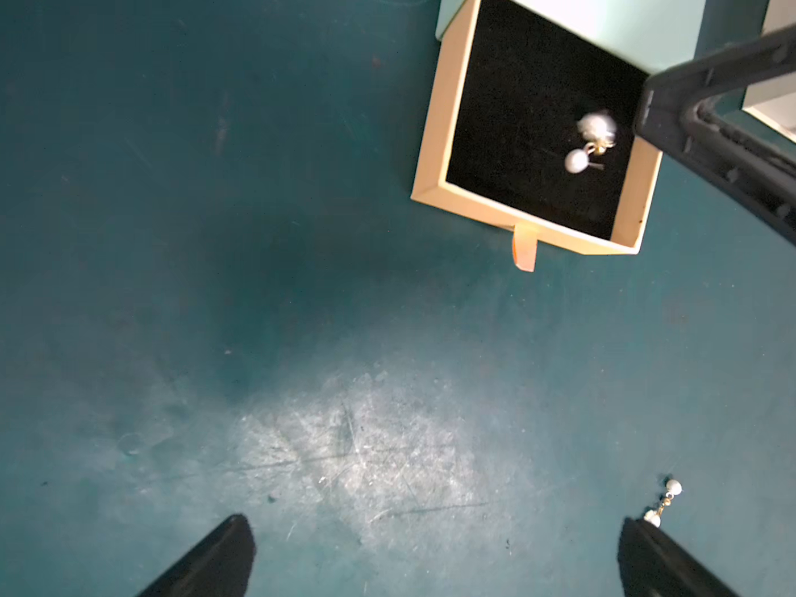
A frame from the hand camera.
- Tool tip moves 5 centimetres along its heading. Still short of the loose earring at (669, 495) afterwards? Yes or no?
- yes
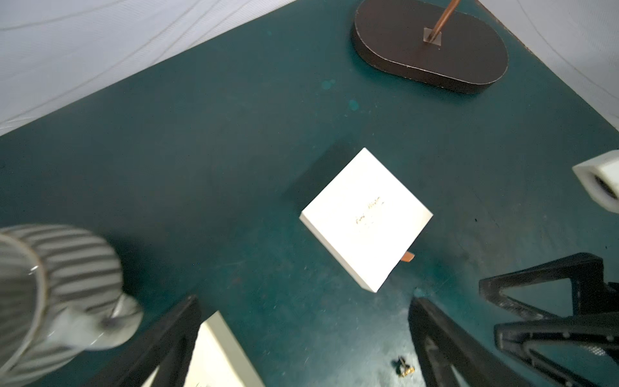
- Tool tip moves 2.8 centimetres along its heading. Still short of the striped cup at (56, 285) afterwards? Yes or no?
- yes
